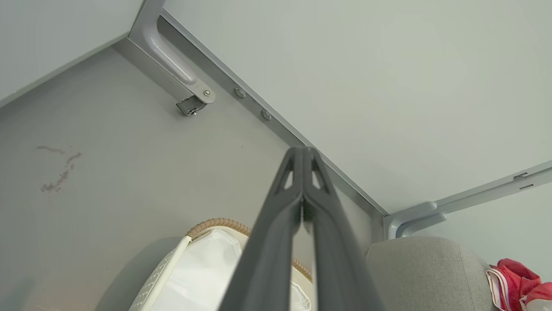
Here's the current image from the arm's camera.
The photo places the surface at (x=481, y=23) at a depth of 0.462 m.
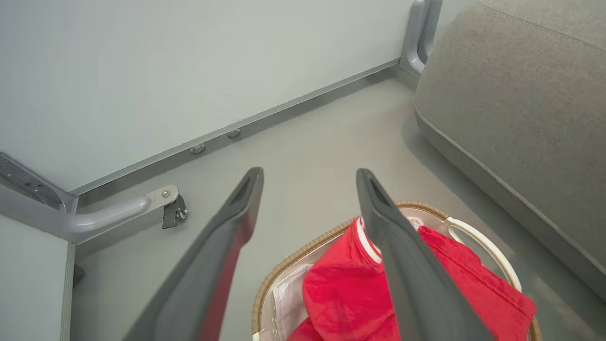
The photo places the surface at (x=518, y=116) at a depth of 0.319 m.
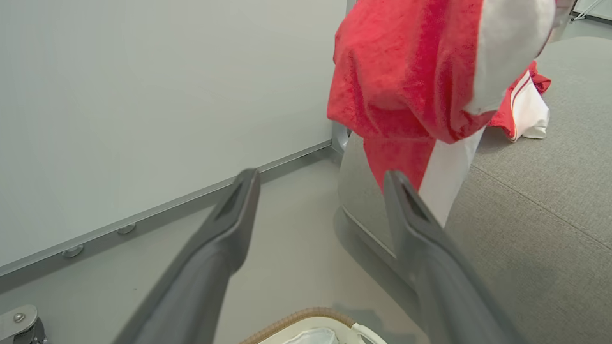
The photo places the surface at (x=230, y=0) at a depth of 0.539 m.
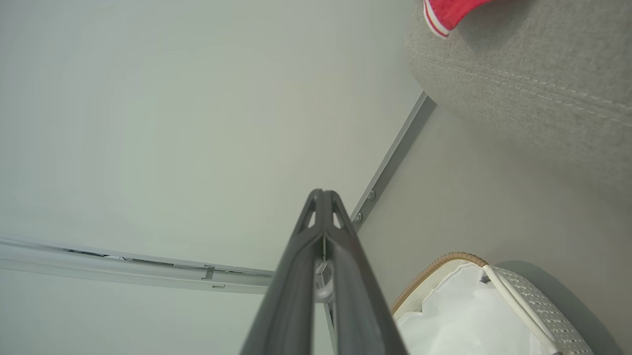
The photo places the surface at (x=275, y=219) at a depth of 0.805 m.
